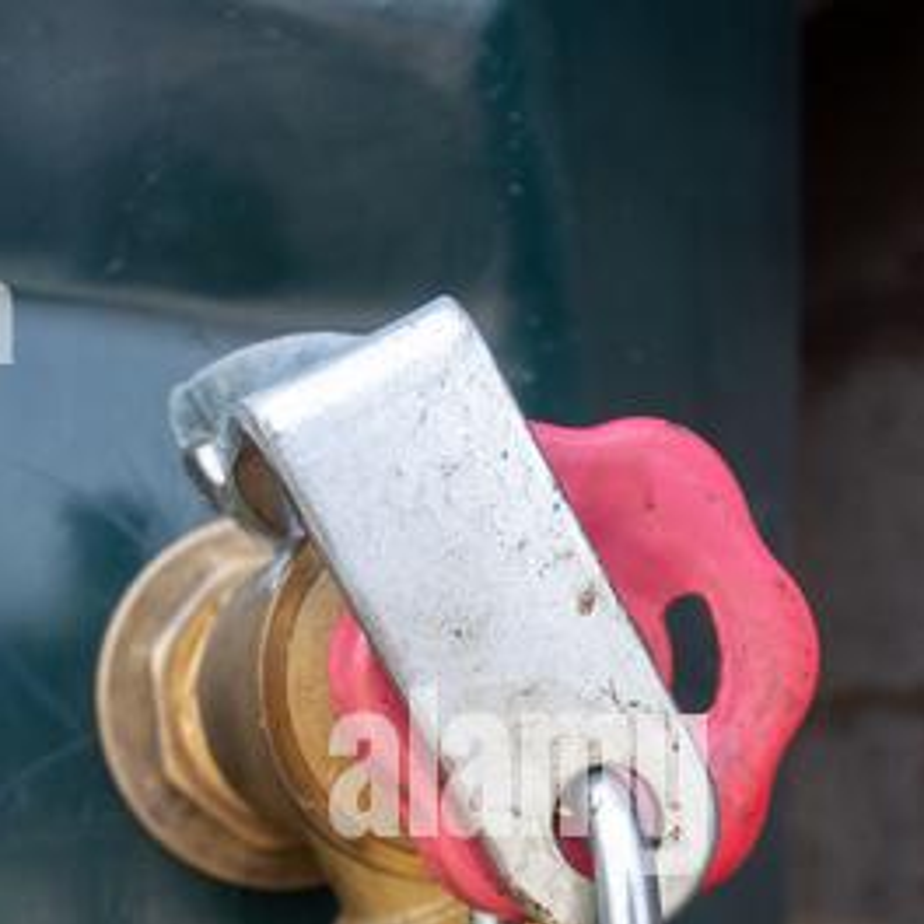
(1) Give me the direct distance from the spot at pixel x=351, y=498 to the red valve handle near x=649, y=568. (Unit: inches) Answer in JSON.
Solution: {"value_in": 1.9}
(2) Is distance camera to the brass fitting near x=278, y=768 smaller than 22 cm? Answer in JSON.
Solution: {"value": false}
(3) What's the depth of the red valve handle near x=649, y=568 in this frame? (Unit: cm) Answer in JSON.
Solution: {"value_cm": 41.1}
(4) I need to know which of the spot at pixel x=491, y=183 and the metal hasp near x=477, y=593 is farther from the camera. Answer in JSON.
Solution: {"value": "spot at pixel x=491, y=183"}
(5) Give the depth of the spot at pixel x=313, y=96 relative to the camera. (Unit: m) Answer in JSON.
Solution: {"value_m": 0.479}
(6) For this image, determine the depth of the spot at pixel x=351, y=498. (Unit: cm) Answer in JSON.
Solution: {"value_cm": 37.7}
